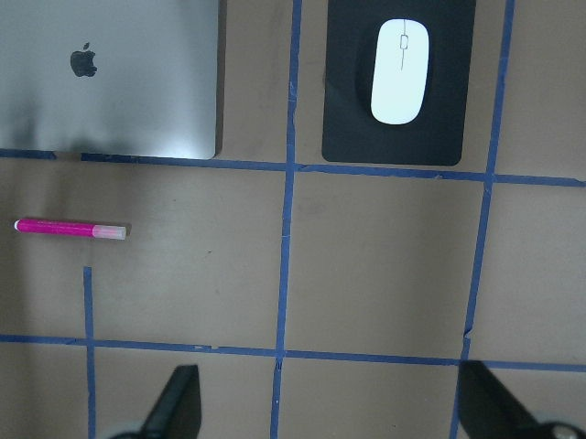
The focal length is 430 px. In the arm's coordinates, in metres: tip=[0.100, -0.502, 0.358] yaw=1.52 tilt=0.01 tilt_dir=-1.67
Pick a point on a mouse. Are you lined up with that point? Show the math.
Mouse: pixel (399, 78)
Where the gripper would land: (309, 233)
Gap right in the image ≈ 0.102 m
Gap up in the image ≈ 0.175 m
Image right, in the arm's axes = (cos(yaw), sin(yaw)) = (cos(1.52), sin(1.52)) = (0.051, 0.999)
Image up, in the arm's axes = (-sin(yaw), cos(yaw)) = (-0.999, 0.051)
Move = gap right * image right + gap up * image up = 0.102 * (0.051, 0.999) + 0.175 * (-0.999, 0.051) = (-0.170, 0.111) m
New position = tip + move = (0.100, -0.502) + (-0.170, 0.111) = (-0.070, -0.391) m
Length of the move = sqrt((-0.170)^2 + 0.111^2) = 0.203 m
Lined up (within 0.02 m)? 0.203 >= 0.02, so no
